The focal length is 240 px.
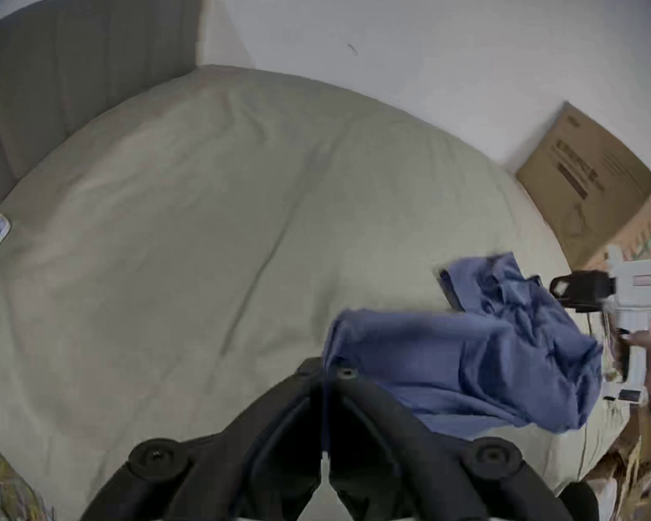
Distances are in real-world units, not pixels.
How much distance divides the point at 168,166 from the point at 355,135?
38.3 cm

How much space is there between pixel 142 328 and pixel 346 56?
98.0 centimetres

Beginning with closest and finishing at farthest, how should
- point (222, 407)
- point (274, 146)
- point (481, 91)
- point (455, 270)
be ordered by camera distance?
1. point (222, 407)
2. point (455, 270)
3. point (274, 146)
4. point (481, 91)

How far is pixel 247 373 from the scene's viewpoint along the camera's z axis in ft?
0.56

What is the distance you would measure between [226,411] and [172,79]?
2.950ft

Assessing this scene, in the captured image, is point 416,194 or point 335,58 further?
point 335,58

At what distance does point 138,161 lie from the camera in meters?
0.27

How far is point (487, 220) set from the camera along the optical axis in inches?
17.66

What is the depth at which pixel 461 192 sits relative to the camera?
19.10 inches

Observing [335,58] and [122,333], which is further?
[335,58]

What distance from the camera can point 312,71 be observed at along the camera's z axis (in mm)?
732

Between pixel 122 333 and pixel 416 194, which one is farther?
pixel 416 194

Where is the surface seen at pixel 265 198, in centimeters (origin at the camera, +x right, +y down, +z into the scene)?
(-7.5, -7.7, 29.0)

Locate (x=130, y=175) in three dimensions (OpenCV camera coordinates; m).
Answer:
(-0.274, -0.120, 0.253)

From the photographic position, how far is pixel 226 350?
177mm

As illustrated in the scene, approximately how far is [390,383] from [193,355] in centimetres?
17.3

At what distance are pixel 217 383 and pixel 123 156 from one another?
0.37 m

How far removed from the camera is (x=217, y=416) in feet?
0.48

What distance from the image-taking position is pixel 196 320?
0.18m

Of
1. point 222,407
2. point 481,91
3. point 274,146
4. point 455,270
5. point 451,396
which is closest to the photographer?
point 222,407

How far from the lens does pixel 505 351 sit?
0.23m

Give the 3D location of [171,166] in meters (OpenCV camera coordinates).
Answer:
(-0.220, -0.135, 0.282)

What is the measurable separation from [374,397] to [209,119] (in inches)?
20.02
